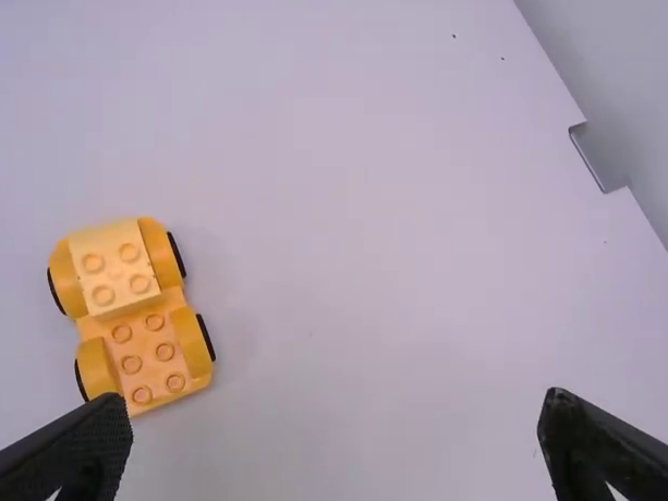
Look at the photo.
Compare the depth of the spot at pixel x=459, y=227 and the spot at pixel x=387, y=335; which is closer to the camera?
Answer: the spot at pixel x=387, y=335
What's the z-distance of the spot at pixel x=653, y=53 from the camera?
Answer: 0.343 metres
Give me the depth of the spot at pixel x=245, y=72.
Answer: 0.296 metres
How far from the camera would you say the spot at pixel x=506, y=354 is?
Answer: 0.283 metres
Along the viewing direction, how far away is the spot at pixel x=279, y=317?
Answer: 0.249 metres
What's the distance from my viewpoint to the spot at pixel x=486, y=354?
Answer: 0.279 metres
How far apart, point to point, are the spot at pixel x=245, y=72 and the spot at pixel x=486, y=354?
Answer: 0.250 metres
